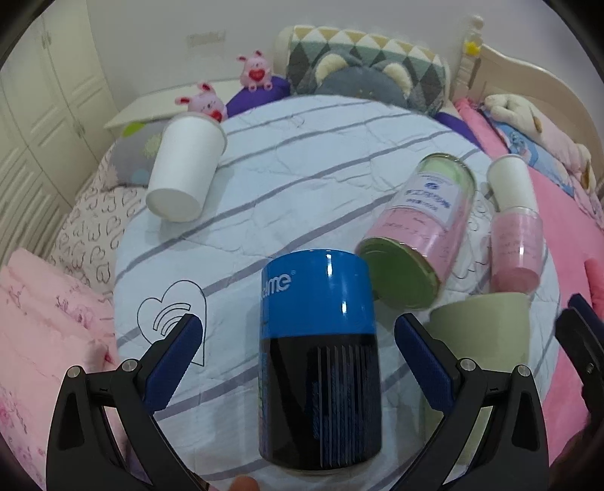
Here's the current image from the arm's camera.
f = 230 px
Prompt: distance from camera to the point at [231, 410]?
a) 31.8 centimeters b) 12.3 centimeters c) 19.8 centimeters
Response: b

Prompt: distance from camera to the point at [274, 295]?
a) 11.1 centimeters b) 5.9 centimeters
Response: a

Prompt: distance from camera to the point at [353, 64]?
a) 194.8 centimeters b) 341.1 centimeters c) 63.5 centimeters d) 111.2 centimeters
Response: c

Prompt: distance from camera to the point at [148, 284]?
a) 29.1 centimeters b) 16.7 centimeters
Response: b

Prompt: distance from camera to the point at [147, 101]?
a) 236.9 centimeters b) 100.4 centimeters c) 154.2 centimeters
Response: b

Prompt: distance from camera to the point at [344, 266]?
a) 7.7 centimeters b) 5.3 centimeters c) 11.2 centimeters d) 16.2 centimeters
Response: c

